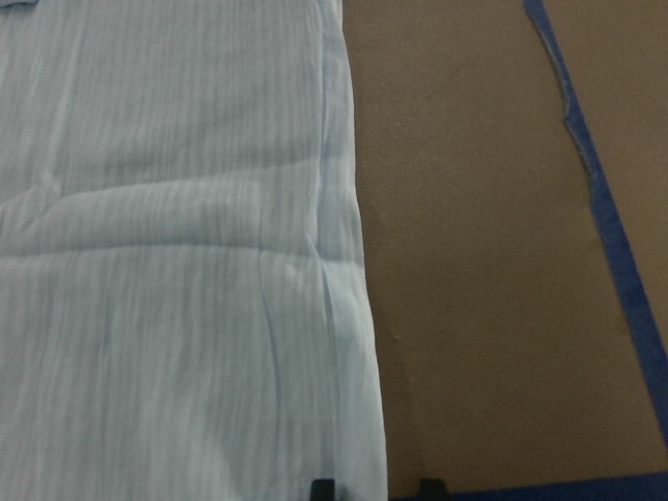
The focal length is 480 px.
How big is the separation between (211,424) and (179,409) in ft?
0.04

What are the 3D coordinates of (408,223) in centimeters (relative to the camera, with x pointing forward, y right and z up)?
(19.1, 2.9, 1.0)

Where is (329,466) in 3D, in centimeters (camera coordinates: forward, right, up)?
(15.4, -0.2, -6.9)

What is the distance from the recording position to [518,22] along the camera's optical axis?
0.755 ft

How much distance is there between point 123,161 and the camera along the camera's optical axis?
20.5cm

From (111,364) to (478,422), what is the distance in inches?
5.06

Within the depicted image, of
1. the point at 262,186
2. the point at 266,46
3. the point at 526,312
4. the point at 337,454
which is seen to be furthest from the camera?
the point at 266,46

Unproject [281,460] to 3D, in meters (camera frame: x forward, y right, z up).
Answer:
(0.156, -0.017, -0.068)

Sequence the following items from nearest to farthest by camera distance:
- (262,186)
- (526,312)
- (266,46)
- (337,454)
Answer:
(337,454) → (526,312) → (262,186) → (266,46)

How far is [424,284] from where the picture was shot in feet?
0.59

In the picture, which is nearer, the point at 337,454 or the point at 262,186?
the point at 337,454

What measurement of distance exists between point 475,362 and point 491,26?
16.0 centimetres

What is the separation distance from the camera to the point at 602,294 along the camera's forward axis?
0.18 meters

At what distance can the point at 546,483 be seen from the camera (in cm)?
15.3

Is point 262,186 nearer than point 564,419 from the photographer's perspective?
No

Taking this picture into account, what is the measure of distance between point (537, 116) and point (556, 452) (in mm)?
135

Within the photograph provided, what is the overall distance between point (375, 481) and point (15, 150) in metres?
0.20

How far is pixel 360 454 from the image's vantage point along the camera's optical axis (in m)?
0.15

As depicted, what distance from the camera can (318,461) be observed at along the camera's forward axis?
15.5 cm

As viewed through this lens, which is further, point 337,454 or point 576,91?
point 576,91

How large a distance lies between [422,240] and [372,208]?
0.02 m

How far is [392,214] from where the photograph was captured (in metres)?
0.19

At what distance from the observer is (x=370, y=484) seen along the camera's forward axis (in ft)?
0.49
